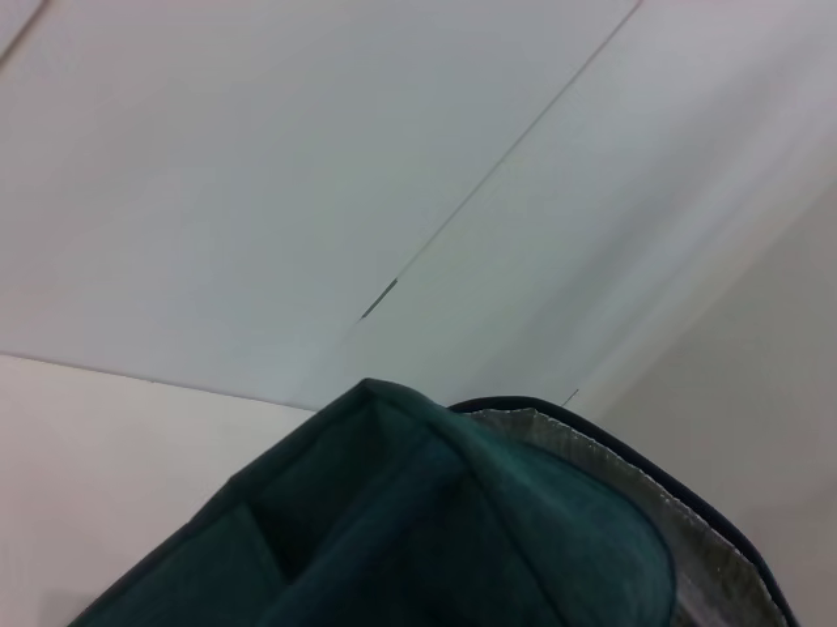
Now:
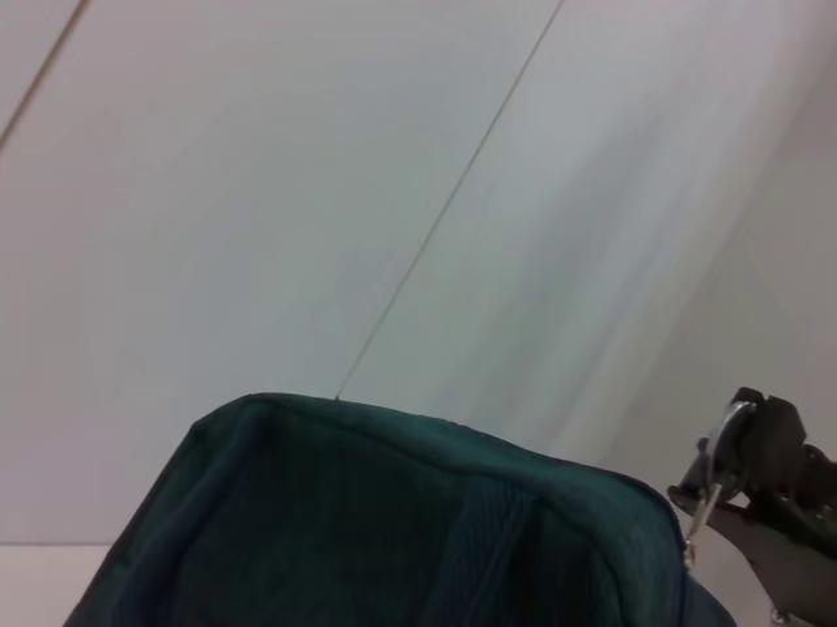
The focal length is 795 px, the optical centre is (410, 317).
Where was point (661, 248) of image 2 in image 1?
[756, 189]
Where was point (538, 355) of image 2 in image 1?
[601, 276]
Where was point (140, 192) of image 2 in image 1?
[238, 18]
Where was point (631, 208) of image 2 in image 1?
[740, 140]
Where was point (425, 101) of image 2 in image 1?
out of view
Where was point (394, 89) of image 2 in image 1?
out of view
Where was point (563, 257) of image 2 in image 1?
[656, 179]
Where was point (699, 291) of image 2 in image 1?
[778, 241]
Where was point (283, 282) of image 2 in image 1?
[366, 149]
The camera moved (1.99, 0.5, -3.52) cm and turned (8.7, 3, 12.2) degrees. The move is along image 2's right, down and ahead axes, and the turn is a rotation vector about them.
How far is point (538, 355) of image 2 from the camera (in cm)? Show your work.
In image 1: (601, 276)
Lens distortion: small
With the camera's turn undone = (601, 276) rotated by (-8.7, -3, -12.2) degrees = (558, 361)
Disparity in x = 558 − 538 = 20 px
Pixels from centre = 558 − 410 = 148 px
Depth = (focal length × move right − pixels from centre × move ahead) ÷ disparity = (795 × 1.99 − 148 × (-3.52)) ÷ 20 = (1582.05 − (-520.96)) ÷ 20 = 2103.01 ÷ 20 = 105.2 cm
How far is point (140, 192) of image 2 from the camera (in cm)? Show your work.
In image 1: (238, 18)
Lens distortion: small
With the camera's turn undone = (238, 18) rotated by (-8.7, -3, -12.2) degrees = (156, 191)
Disparity in x = 156 − 140 = 16 px
Pixels from centre = 156 − 410 = -254 px
Depth = (focal length × move right − pixels from centre × move ahead) ÷ disparity = (795 × 1.99 − (-254) × (-3.52)) ÷ 16 = (1582.05 − 894.08) ÷ 16 = 687.97 ÷ 16 = 43.0 cm
